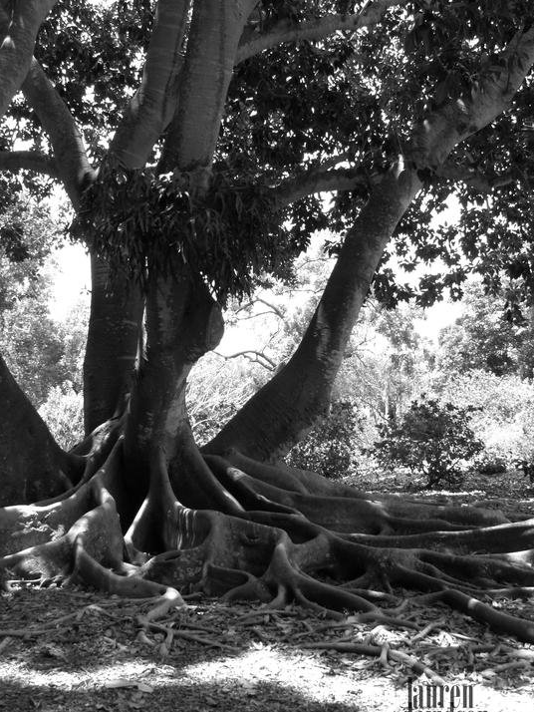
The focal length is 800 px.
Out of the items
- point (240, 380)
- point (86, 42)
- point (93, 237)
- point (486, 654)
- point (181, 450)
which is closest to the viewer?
point (486, 654)

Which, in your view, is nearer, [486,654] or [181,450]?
[486,654]

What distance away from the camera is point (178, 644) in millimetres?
4470

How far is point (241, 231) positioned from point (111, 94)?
6.34m

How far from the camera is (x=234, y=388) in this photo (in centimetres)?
2077

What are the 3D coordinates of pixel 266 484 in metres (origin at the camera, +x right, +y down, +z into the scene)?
(0.00, 1.20, 7.54)

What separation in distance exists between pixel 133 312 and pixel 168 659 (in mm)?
4917

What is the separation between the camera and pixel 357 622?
493cm

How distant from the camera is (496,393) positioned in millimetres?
22472

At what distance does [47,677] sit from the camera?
12.9 feet

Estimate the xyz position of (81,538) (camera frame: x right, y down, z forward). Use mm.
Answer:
(-1367, 1345, 5920)

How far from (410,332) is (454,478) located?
66.8 ft

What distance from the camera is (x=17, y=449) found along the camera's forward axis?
703cm

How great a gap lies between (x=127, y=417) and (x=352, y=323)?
7.79 feet

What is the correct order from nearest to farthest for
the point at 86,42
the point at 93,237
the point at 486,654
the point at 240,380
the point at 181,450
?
1. the point at 486,654
2. the point at 93,237
3. the point at 181,450
4. the point at 86,42
5. the point at 240,380

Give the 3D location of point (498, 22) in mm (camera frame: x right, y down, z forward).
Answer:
(1568, -2256, 5438)

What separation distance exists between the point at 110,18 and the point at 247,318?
13.4m

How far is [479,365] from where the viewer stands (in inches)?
1464

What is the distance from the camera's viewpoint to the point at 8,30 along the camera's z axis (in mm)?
6024

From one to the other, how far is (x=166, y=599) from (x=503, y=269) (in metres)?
10.2

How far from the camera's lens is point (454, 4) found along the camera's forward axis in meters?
5.02

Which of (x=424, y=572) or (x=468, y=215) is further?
(x=468, y=215)
